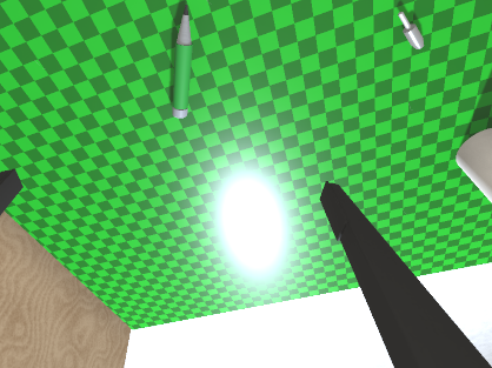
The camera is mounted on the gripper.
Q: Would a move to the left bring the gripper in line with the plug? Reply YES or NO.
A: NO
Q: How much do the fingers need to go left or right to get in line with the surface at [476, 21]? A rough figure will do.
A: right 246 millimeters
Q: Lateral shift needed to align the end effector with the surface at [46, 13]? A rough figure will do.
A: left 131 millimeters
